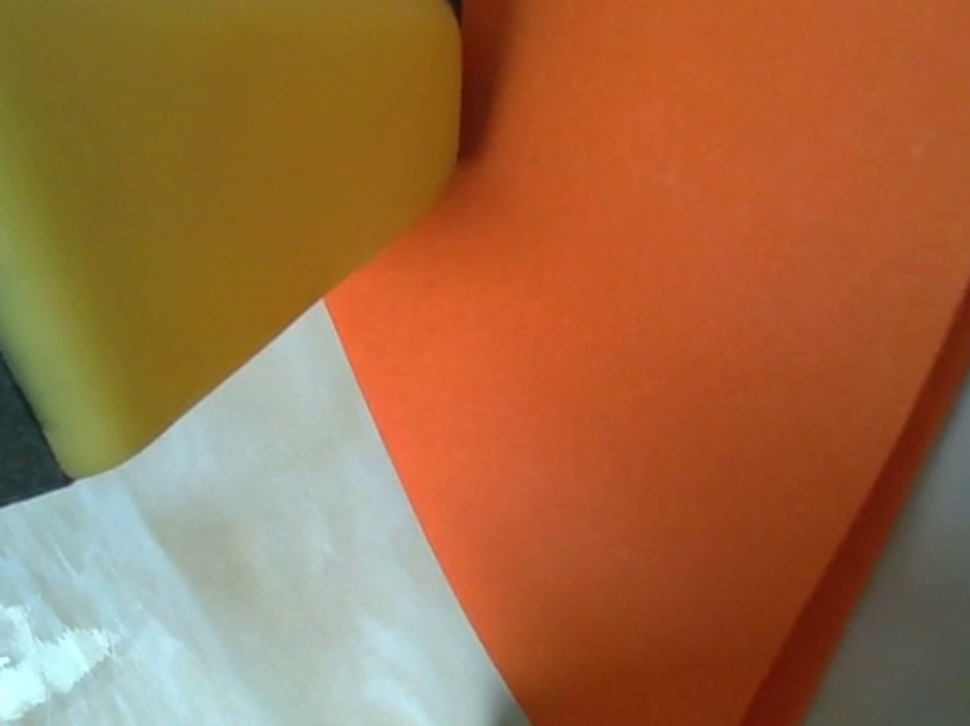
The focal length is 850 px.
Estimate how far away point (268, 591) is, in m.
0.115
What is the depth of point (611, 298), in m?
0.067
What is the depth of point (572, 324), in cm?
7.0
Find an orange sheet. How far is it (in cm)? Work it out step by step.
Pixel: (662, 356)
Opposite edges: (469, 149), (958, 385)
Span in the image = √((958 - 469)² + (385 - 149)²) = 543 px
Physical span ≈ 4.2 cm
Distance from the camera = focal length × physical span / span in the image = 850 × 4.2 / 543 = 6.6 cm
